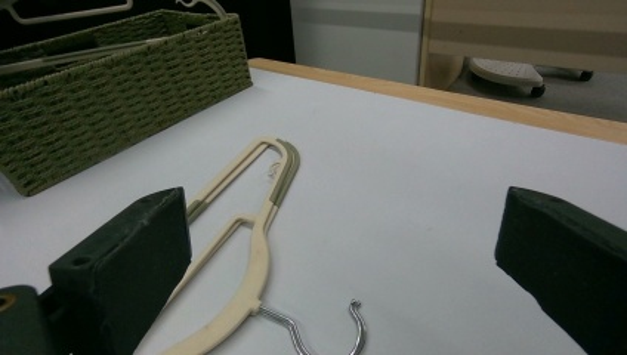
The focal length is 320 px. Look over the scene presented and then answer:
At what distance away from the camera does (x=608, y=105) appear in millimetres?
1472

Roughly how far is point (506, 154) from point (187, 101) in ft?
1.465

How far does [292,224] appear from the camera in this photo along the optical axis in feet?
0.997

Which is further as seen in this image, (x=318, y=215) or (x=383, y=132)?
(x=383, y=132)

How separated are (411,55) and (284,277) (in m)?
1.457

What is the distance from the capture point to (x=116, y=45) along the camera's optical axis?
2.050 feet

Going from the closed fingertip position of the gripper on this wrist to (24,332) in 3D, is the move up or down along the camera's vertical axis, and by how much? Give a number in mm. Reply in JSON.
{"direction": "down", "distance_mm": 16}

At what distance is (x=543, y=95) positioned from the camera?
1621mm

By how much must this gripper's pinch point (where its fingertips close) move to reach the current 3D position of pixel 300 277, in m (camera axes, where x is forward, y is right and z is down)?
(0.143, -0.018, 0.073)

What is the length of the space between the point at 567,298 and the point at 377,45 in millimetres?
1623

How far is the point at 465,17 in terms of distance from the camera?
1290 millimetres

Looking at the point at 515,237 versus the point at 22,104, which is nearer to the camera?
the point at 515,237

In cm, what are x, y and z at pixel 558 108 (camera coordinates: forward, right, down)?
(150.6, 115.9, -32.4)

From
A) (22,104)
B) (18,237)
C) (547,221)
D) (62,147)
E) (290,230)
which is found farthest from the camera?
(62,147)

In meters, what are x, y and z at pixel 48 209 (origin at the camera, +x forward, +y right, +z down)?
(0.366, -0.304, 0.037)

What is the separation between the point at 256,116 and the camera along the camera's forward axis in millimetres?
492

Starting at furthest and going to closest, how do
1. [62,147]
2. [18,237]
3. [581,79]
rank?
[581,79] > [62,147] > [18,237]

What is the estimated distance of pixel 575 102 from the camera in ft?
5.013

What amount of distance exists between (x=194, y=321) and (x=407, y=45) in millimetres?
1508

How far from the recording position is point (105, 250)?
61 mm

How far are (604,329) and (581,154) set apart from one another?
35.2 cm

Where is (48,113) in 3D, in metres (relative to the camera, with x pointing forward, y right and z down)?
(0.376, -0.312, -0.075)

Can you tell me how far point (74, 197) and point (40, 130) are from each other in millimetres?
88

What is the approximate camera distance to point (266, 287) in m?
0.252

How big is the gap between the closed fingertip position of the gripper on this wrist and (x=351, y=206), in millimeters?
205

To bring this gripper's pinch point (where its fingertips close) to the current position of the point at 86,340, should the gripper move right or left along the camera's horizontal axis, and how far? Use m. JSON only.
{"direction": "left", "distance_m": 0.050}

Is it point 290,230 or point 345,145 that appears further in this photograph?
point 345,145
